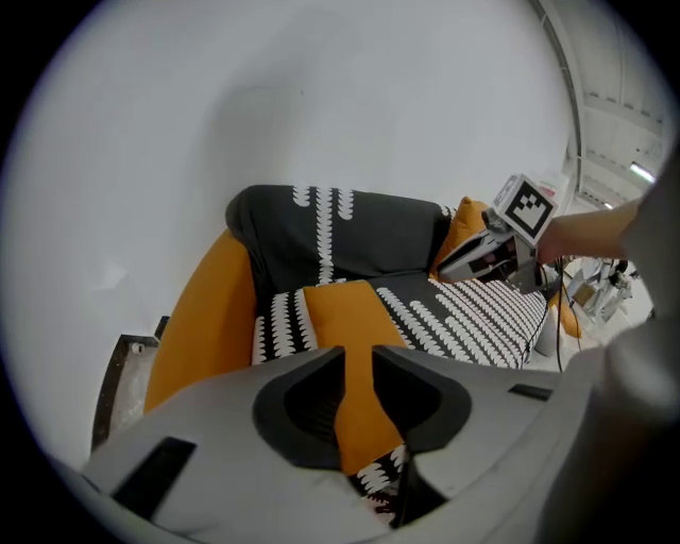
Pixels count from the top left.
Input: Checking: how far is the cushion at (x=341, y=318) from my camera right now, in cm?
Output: about 32.5 cm
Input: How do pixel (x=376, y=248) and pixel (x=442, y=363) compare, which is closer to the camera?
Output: pixel (x=442, y=363)
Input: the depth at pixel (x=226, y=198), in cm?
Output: about 37.3 cm
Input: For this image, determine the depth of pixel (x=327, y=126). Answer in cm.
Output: about 36.4 cm
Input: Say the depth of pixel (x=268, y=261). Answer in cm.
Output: about 41.6 cm
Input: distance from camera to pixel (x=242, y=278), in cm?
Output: about 31.6 cm
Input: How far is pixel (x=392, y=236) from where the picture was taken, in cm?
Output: about 54.8 cm
